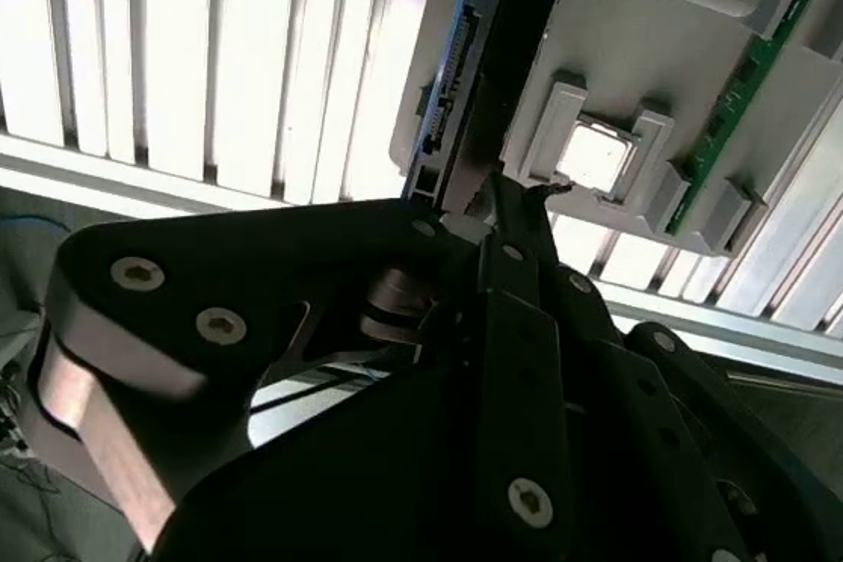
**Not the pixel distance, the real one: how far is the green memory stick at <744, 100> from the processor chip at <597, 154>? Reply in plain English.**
I get 2.8 in.

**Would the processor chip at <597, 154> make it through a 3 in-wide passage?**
yes

